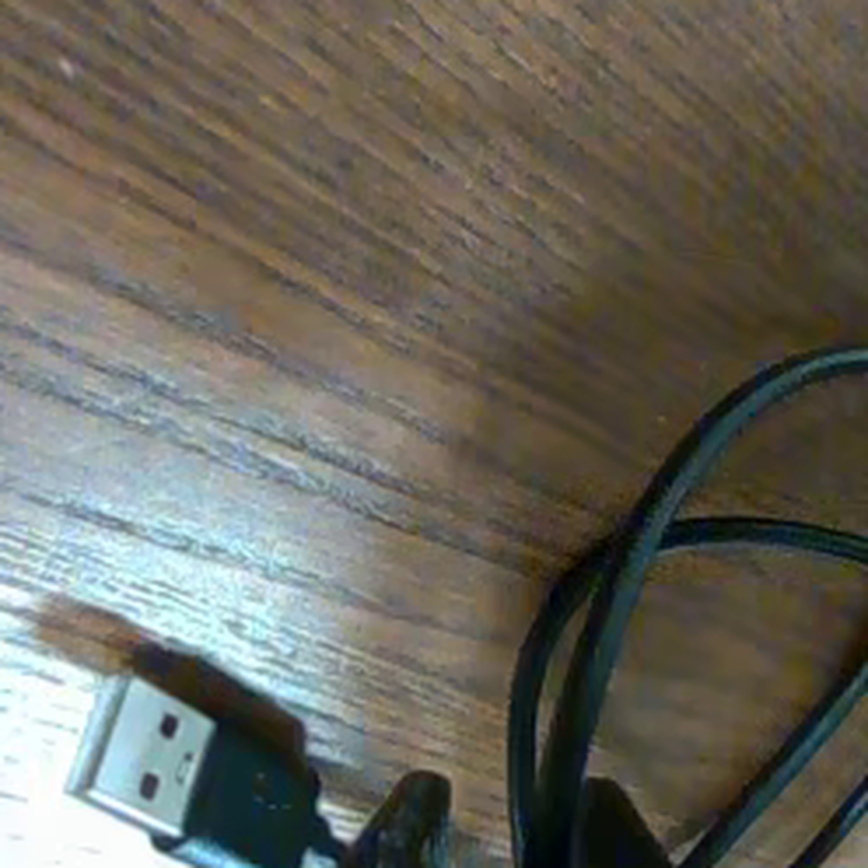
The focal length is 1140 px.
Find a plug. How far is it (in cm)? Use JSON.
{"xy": [176, 775], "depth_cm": 11.6}
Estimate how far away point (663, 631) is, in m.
0.15
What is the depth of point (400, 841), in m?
0.08
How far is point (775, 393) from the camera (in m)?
0.13
